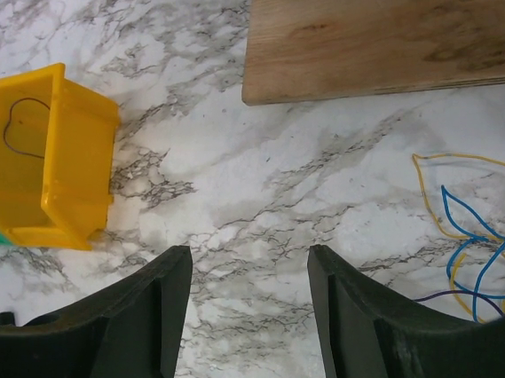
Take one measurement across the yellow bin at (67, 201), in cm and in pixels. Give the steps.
Physical size ≈ 19.3 cm
Edges: (38, 245), (57, 63)
Size in the image = √((57 - 38)² + (245 - 63)²) = 183 px
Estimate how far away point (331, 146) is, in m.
0.28
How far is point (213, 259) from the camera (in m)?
0.32
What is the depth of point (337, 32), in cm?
28.1
